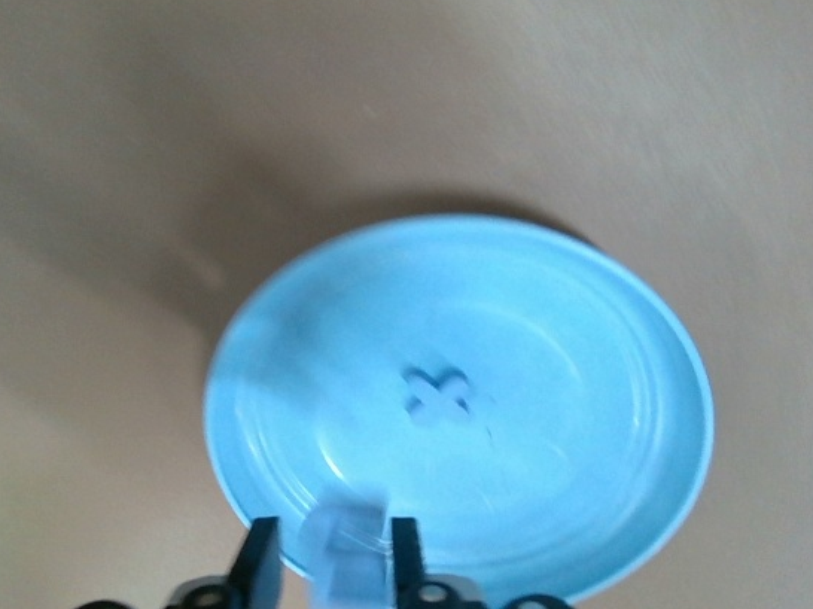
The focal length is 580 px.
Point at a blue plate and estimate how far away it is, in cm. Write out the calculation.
Position in the image: (475, 375)
Opposite edges: (213, 363), (711, 449)
Span in pixels = √((711 - 213)² + (449 - 363)²) = 505 px
True span ≈ 19.0 cm
Depth = focal length · true span / span in pixels = 580 · 19.0 / 505 = 21.8 cm
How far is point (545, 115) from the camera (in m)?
0.189
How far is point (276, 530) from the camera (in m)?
0.152
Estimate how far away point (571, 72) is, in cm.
18.3
